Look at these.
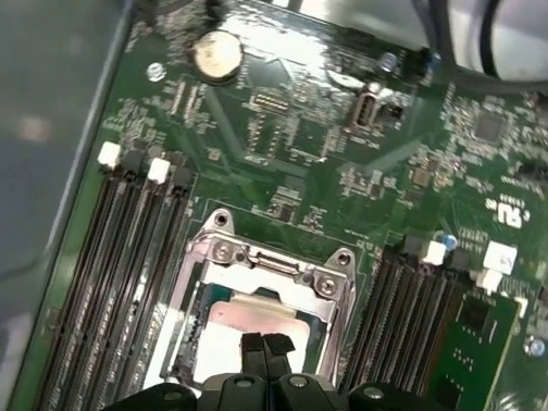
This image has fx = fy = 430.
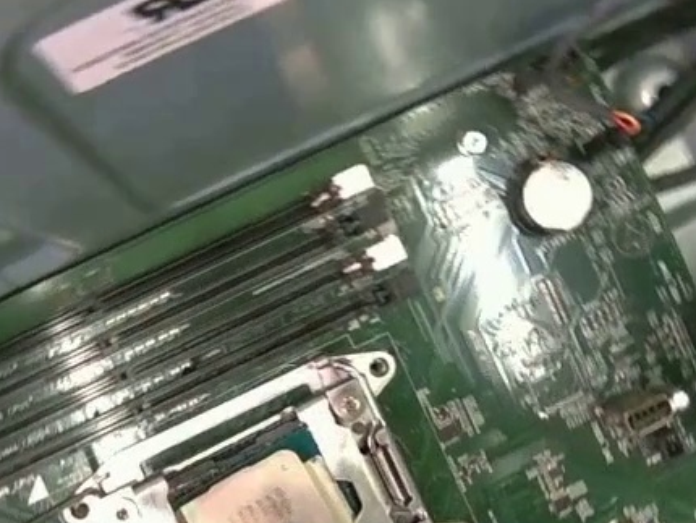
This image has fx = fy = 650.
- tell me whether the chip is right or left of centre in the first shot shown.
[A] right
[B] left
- [A]
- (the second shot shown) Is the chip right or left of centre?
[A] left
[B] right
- [A]
